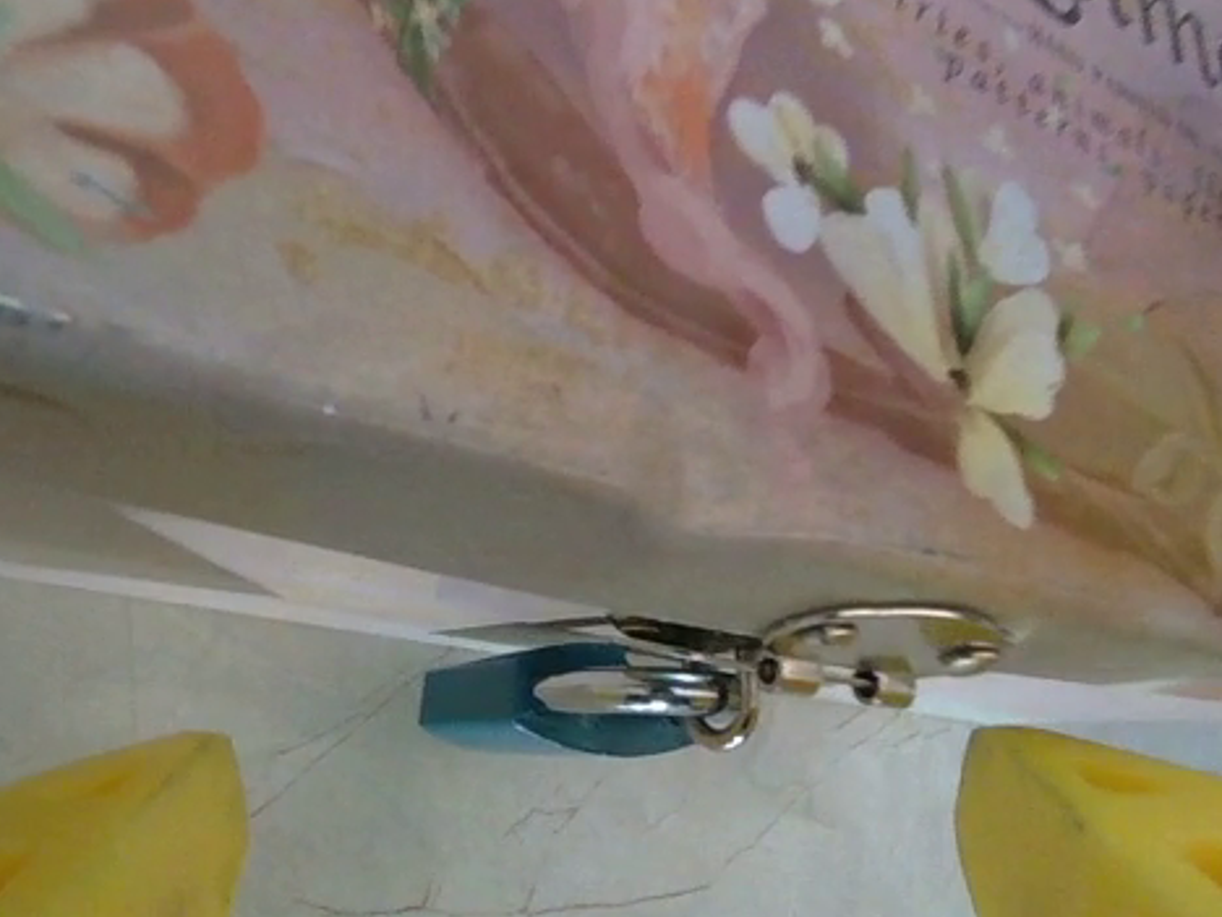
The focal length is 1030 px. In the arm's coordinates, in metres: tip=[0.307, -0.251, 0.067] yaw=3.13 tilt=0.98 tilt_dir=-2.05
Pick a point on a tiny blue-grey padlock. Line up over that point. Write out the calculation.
Tiny blue-grey padlock: at (552, 698)
Going straight down, the gripper lands at: (393, 793)
Gap right in the picture ≈ -0.002 m
Gap up in the picture ≈ 0.008 m
Picture right, in the arm's axes = (cos(yaw), sin(yaw)) = (cos(3.13), sin(3.13)) = (-1.000, 0.012)
Picture up, in the arm's axes = (-sin(yaw), cos(yaw)) = (-0.012, -1.000)
Move = gap right * picture right + gap up * picture up = -0.002 * (-1.000, 0.012) + 0.008 * (-0.012, -1.000) = (0.002, -0.008) m
Target = tip + move = (0.307, -0.251) + (0.002, -0.008) = (0.309, -0.259) m
Distance to move = sqrt(0.002^2 + (-0.008)^2) = 0.008 m
Lined up to begin with (within 0.02 m)? 0.008 < 0.02, so yes
